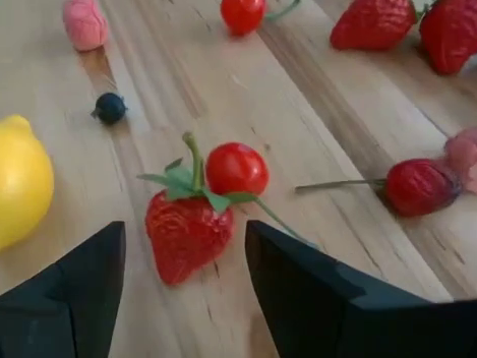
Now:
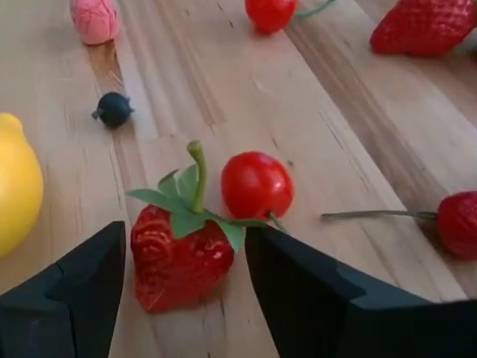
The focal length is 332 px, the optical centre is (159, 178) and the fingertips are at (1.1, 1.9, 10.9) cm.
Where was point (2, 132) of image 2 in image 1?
[15, 132]
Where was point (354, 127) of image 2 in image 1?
[318, 112]
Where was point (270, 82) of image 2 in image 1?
[246, 78]
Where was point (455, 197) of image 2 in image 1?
[400, 165]
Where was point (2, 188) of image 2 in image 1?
[20, 180]
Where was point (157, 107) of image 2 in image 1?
[147, 104]
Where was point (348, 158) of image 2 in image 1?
[315, 139]
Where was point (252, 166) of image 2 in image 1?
[233, 155]
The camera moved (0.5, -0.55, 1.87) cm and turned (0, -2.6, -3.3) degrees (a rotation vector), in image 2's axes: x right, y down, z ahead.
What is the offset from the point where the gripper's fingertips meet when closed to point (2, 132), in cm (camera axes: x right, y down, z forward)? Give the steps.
In image 1: (15, 132)
Lens distortion: small
Without the rotation = (15, 132) rotated by (0, 2.6, 3.3) degrees = (35, 125)
Disparity in x = 35 − 2 = 33 px
Pixels from centre = 35 − 159 = -124 px
Depth = (focal length × move right − pixels from centre × move ahead) ÷ disparity = (332 × 0.5 − (-124) × 1.87) ÷ 33 = (166 − (-231.88)) ÷ 33 = 397.88 ÷ 33 = 12.1 cm
Right of the camera = (x − centre x) × depth ÷ focal length = (2 − 159) × 12.1 ÷ 332 = -5.7 cm
Down from the camera = (y − centre y) × depth ÷ focal length = (132 − 178) × 12.1 ÷ 332 = -1.7 cm
From the fingertips = (right, down, depth) − fingertips = (-5.7, -1.7, 12.1) − (1.1, 1.9, 10.9) = (-6.8, -3.6, 1.2) cm
Would the fingertips close on that exact spot? no
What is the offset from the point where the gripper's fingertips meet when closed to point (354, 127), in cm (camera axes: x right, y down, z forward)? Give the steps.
In image 1: (318, 112)
Lens distortion: small, but the shift is too small to rely on once the turn is undone
Estimated depth ≈ 13.6 cm
Right of the camera = (x − centre x) × depth ÷ focal length = (354 − 159) × 13.6 ÷ 332 = 8.0 cm
Down from the camera = (y − centre y) × depth ÷ focal length = (127 − 178) × 13.6 ÷ 332 = -2.1 cm
From the fingertips = (right, down, depth) − fingertips = (8.0, -2.1, 13.6) − (1.1, 1.9, 10.9) = (6.9, -4.0, 2.7) cm
Would the fingertips close on that exact spot? no
